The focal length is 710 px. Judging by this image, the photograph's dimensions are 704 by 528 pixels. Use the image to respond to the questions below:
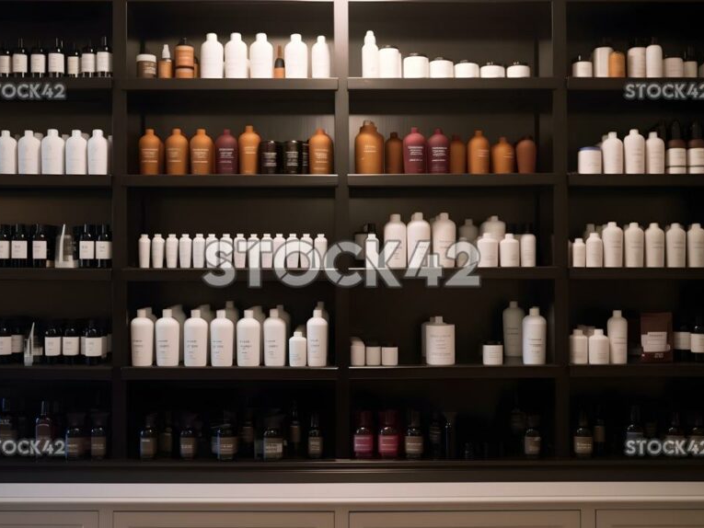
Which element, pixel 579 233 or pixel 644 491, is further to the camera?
pixel 579 233

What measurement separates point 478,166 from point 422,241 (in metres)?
0.37

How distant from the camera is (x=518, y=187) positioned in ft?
9.84

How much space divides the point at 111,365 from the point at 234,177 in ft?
2.85

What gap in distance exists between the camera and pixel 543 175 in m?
2.70

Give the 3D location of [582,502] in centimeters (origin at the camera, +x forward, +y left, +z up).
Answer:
(252, -81, -84)

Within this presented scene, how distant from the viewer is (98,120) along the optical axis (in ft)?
9.98

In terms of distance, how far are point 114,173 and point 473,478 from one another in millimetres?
1796

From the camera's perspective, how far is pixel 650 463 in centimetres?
273

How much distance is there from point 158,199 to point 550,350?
1.74 meters

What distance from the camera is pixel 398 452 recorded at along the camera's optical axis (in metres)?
2.80

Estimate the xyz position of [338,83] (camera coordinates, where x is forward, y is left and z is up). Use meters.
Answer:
(2.68, 0.05, 0.68)

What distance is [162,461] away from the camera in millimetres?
2714

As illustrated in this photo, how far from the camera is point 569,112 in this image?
3.05 m

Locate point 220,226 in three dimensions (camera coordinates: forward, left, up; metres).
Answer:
(3.05, 0.57, 0.16)

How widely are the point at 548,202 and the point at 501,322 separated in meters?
0.56

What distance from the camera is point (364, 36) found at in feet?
9.99

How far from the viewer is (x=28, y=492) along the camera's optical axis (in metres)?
2.55

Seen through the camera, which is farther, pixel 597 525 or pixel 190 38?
pixel 190 38

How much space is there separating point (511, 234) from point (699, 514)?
1.21 m
